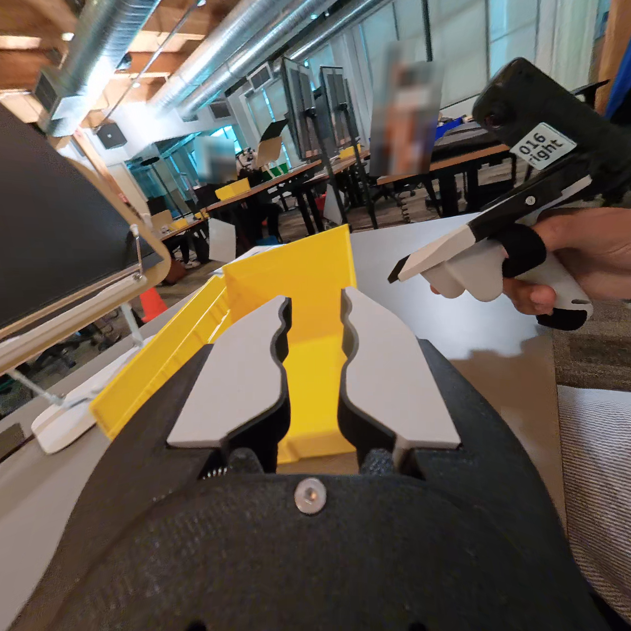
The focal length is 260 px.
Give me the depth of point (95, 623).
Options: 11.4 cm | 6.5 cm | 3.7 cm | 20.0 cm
3.7 cm
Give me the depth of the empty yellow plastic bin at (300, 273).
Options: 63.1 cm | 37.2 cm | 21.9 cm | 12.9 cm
37.2 cm
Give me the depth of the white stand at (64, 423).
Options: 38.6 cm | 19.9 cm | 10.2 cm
38.6 cm
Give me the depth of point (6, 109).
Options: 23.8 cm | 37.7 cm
37.7 cm
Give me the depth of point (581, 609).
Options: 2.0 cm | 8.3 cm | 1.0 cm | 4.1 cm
4.1 cm
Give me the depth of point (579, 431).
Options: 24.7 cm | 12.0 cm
24.7 cm
